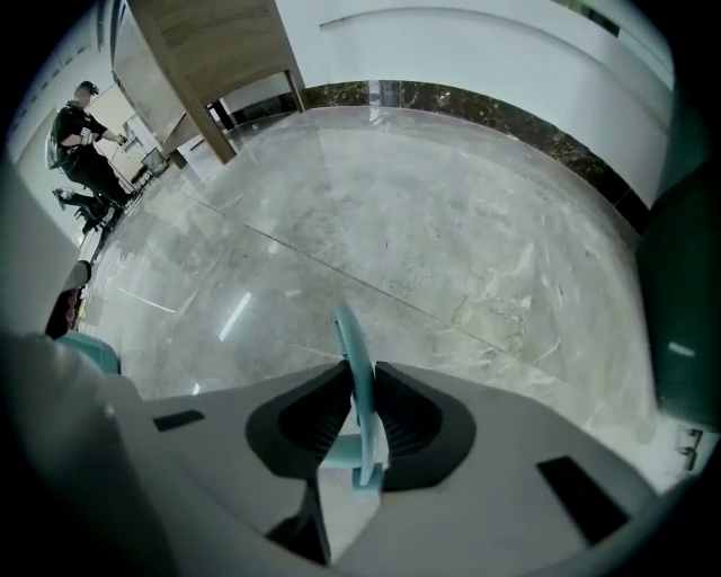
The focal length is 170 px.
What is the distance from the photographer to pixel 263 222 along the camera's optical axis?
230 mm

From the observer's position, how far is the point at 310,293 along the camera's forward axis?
0.574 feet

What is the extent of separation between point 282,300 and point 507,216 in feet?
1.032

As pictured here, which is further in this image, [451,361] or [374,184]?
[374,184]

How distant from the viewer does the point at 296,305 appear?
171 mm

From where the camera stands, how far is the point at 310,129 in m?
0.383

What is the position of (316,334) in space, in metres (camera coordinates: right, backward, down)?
(-0.047, -0.157, 0.051)

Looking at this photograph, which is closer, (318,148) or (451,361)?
(451,361)

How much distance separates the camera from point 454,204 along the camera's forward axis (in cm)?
20.3

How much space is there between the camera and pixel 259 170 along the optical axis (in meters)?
0.308

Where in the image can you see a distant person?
(79, 125)

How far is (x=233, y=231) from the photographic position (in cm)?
23.3

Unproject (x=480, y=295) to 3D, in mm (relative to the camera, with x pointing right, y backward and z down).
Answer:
(119, -152, 14)

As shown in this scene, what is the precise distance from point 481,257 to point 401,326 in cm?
12.2

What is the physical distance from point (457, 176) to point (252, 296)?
1.139 ft

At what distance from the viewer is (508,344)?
0.130 meters

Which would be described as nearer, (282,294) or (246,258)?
(282,294)

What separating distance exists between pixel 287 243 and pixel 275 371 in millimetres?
151
